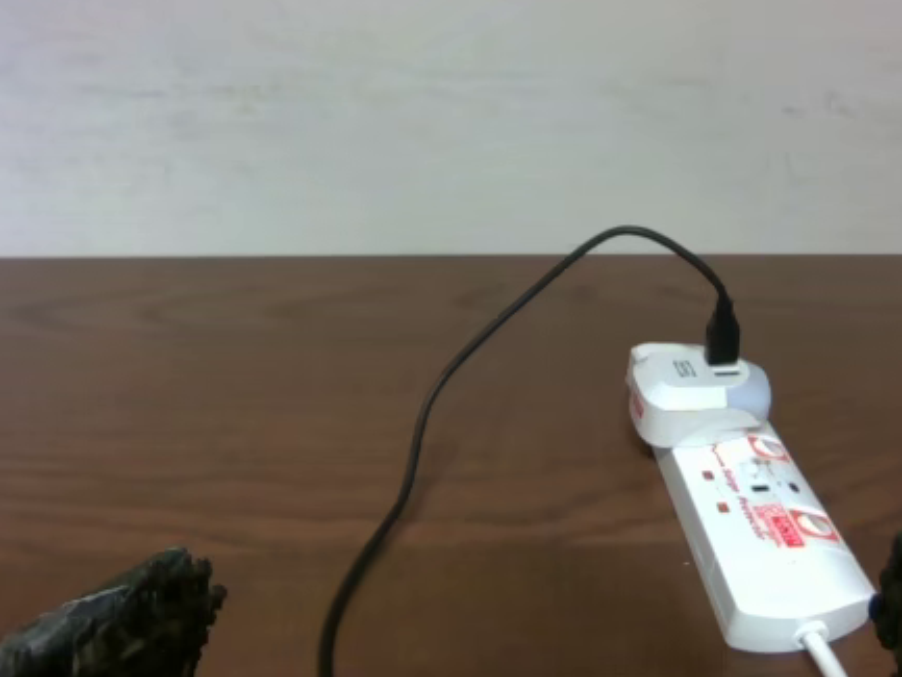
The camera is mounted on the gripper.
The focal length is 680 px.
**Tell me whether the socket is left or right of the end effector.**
right

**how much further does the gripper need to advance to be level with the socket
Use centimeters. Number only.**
16.4

